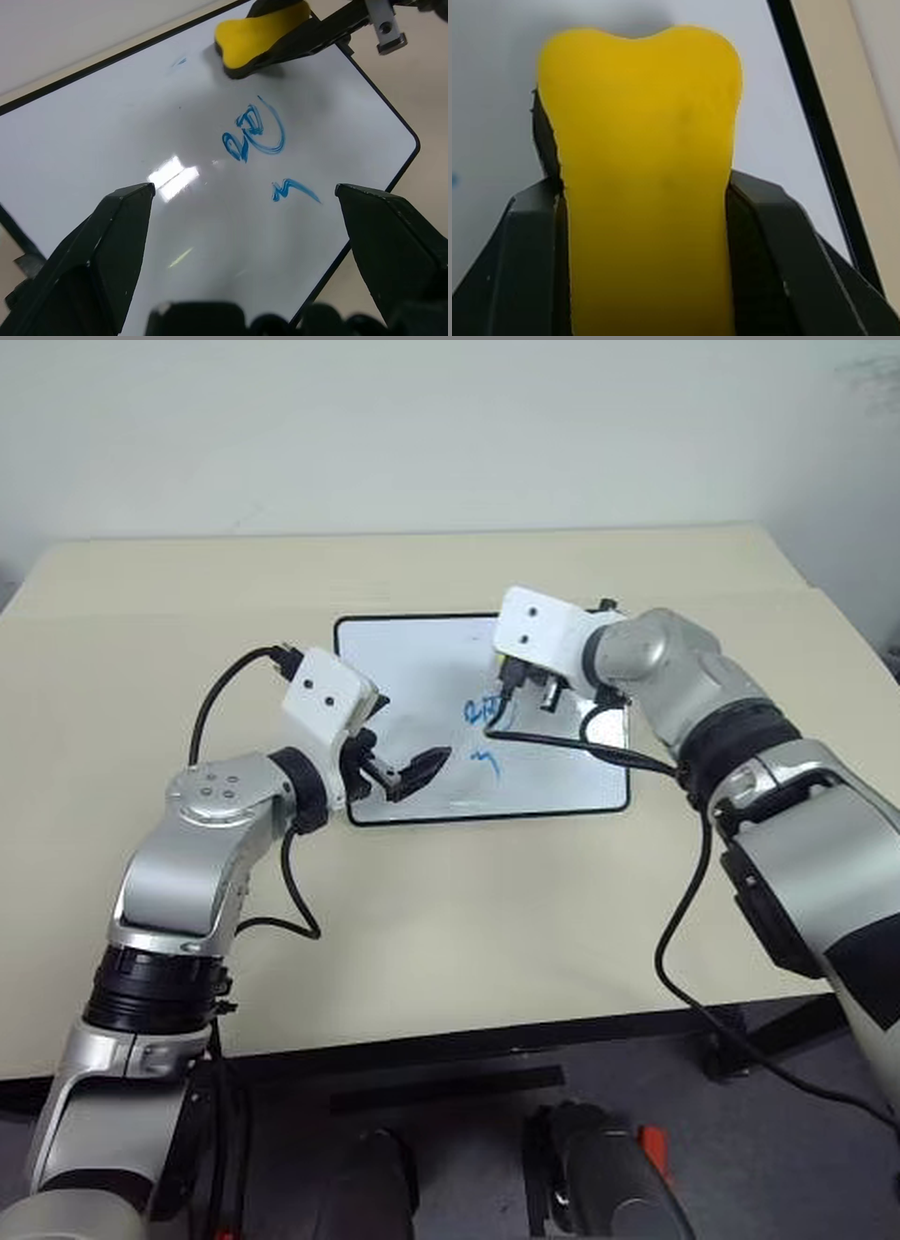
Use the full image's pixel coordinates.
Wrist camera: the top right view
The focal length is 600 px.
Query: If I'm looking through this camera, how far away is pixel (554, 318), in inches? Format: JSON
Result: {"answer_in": 2.5}
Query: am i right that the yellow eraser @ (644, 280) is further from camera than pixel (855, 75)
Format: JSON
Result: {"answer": false}
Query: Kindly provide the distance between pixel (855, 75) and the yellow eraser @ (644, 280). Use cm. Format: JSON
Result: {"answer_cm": 7.4}
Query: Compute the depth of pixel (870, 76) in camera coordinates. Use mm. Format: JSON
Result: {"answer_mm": 134}
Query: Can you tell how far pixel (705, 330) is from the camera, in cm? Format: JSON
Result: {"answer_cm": 8.3}
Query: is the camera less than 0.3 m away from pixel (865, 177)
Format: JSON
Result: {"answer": true}
